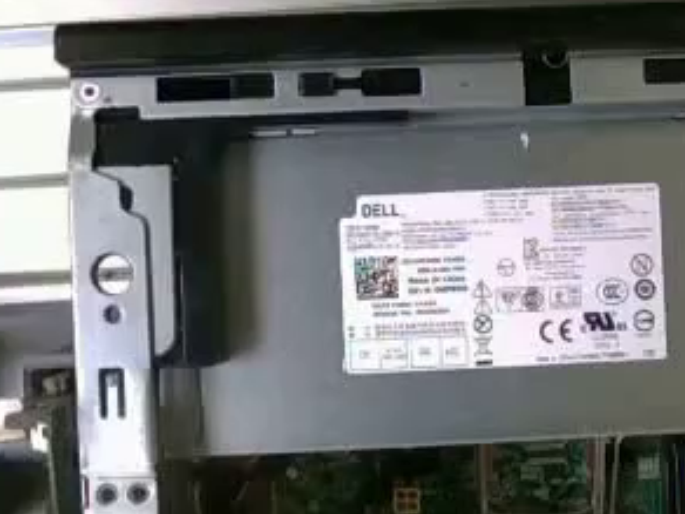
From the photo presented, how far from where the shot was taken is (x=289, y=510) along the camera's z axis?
362 millimetres

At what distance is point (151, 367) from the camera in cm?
20.8

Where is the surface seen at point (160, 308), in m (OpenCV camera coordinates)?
(-0.041, 0.012, 0.209)

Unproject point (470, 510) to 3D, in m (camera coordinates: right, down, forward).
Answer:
(0.050, 0.100, 0.358)

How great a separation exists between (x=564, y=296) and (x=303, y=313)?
6.3 centimetres

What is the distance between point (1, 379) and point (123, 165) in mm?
199

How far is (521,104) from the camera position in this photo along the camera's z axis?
0.213 metres

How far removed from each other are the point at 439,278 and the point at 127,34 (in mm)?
91

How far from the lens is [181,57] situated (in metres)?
0.215

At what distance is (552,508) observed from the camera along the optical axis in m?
0.358

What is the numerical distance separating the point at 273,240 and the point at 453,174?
0.151 ft

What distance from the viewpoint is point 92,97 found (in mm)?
216

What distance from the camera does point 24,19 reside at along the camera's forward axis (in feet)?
1.268

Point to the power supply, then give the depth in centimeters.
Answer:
[275,367], 22.2 centimeters

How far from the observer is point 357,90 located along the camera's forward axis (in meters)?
0.214
